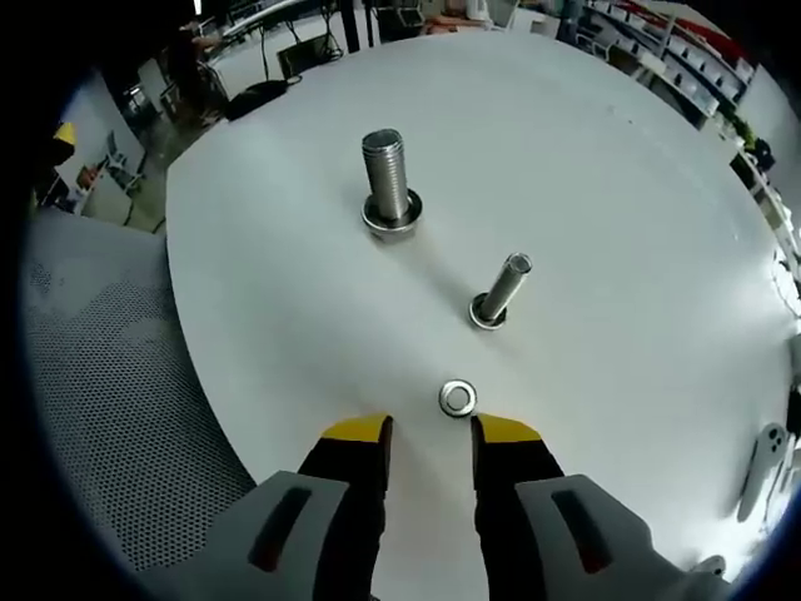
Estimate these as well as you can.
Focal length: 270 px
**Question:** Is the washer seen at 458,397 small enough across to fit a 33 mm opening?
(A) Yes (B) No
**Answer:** (A) Yes

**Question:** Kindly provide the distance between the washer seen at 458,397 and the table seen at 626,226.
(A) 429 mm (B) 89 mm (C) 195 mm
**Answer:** (C) 195 mm

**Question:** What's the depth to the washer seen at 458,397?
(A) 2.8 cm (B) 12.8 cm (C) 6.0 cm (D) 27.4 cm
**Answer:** (B) 12.8 cm

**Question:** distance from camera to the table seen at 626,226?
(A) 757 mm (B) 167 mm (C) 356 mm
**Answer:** (B) 167 mm

